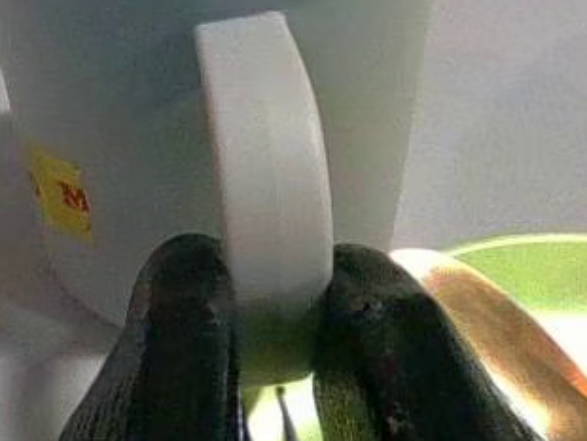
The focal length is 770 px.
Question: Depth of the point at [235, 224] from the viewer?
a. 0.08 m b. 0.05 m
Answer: a.

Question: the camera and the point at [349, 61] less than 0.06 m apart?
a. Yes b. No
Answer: b.

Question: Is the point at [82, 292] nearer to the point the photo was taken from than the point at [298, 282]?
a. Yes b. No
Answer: b.

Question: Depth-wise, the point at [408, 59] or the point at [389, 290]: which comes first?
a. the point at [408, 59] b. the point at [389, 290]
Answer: b.

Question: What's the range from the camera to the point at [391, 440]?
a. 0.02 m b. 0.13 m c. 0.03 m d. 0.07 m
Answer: d.

